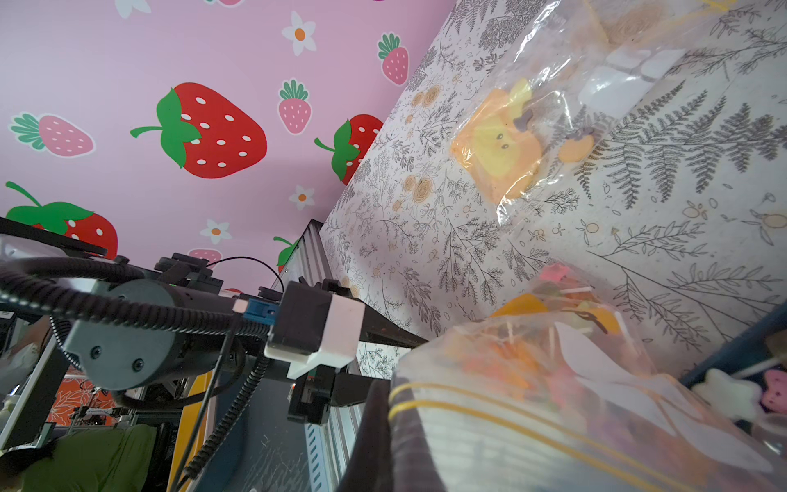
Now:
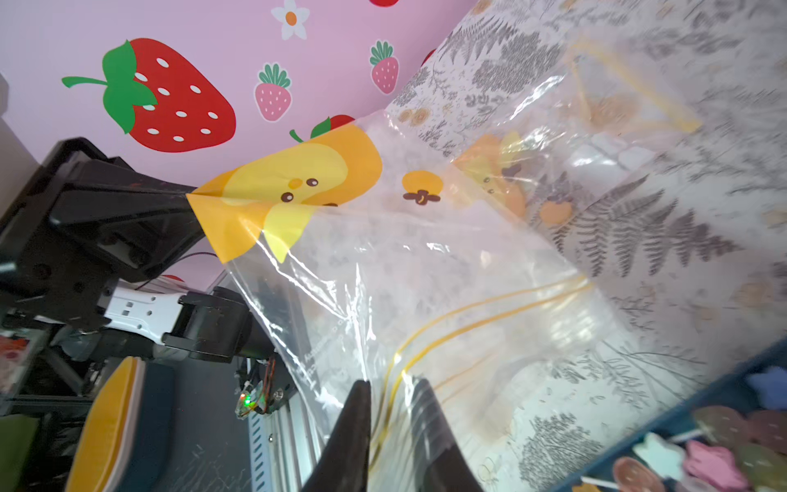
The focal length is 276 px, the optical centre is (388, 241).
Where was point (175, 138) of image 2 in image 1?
[219, 164]
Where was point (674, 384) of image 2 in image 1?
[741, 311]
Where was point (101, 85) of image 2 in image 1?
[157, 130]
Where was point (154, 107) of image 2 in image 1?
[199, 141]
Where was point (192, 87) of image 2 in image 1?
[226, 117]
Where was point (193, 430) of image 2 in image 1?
[260, 423]
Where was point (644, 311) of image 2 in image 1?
[694, 234]
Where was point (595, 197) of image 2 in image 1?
[620, 121]
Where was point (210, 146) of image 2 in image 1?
[248, 166]
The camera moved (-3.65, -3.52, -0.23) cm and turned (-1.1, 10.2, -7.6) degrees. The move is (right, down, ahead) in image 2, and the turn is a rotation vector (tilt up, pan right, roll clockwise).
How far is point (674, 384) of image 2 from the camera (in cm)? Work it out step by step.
Same point in image 1: (741, 311)
Lens distortion: small, but non-square pixels can throw off triangulation
Estimated depth: about 19.3 cm
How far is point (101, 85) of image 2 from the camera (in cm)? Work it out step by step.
Same point in image 1: (157, 130)
Lens distortion: small, but non-square pixels can throw off triangulation
Estimated depth: about 43.3 cm
